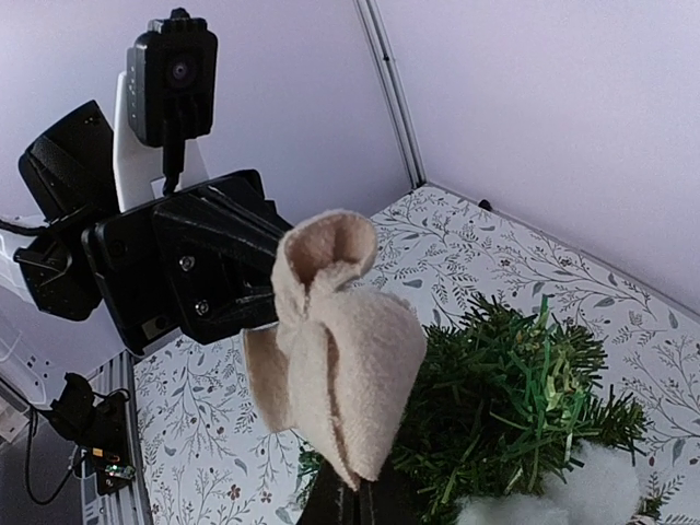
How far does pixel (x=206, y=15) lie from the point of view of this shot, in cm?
around 48.5 cm

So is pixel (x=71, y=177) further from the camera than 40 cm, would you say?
no

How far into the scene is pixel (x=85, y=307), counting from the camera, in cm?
around 22.5 cm

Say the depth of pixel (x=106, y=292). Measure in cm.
around 14.1 cm

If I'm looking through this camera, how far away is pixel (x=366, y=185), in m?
around 0.784 m

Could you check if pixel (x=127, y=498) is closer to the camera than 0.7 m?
yes

